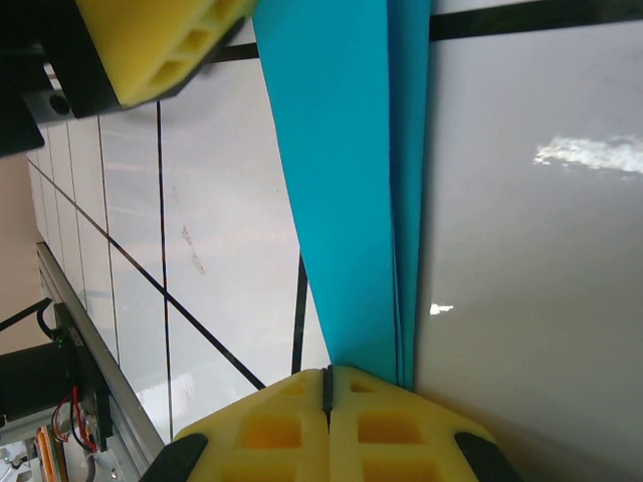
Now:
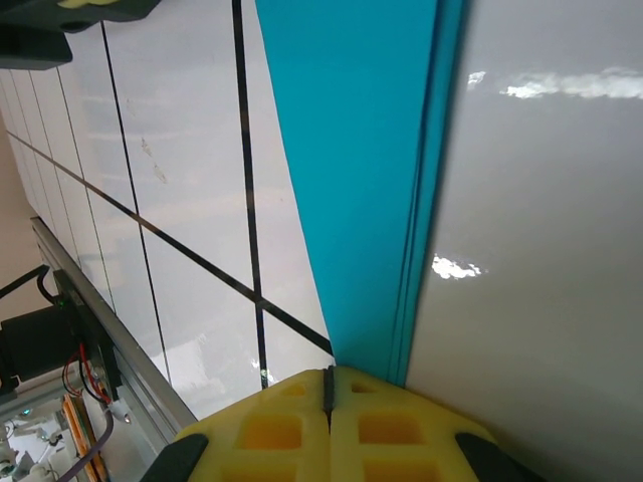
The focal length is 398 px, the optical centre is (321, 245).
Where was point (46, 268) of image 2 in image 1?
[48, 301]
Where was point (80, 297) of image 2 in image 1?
[80, 337]
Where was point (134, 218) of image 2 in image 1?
[160, 291]
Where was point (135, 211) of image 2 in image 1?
[162, 285]
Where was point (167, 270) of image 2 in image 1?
[189, 350]
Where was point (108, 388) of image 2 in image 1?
[97, 437]
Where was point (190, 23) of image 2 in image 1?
[256, 155]
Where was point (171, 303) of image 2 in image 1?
[188, 381]
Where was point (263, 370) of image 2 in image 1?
hidden
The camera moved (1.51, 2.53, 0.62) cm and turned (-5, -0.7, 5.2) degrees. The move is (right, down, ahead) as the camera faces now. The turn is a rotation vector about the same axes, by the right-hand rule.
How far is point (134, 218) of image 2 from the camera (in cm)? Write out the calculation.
Same point in image 1: (160, 291)
Lens distortion: small
With the camera's turn undone = (160, 291) rotated by (5, 0.7, -5.2) degrees = (170, 270)
Parallax in y = 270 − 218 = 52 px
Pixels from centre = 270 − 245 = 25 px
Depth = (focal length × move down − pixels from centre × move ahead) / parallax = (398 × 2.53 − 25 × 0.62) / 52 = (1006.94 − 15.5) / 52 = 991.44 / 52 = 19.1 cm
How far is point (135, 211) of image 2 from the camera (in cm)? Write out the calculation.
Same point in image 1: (162, 285)
Lens distortion: small
With the camera's turn undone = (162, 285) rotated by (5, 0.7, -5.2) degrees = (171, 264)
Parallax in y = 264 − 211 = 53 px
Pixels from centre = 264 − 245 = 19 px
Depth = (focal length × move down − pixels from centre × move ahead) / parallax = (398 × 2.53 − 19 × 0.62) / 53 = (1006.94 − 11.78) / 53 = 995.16 / 53 = 18.8 cm
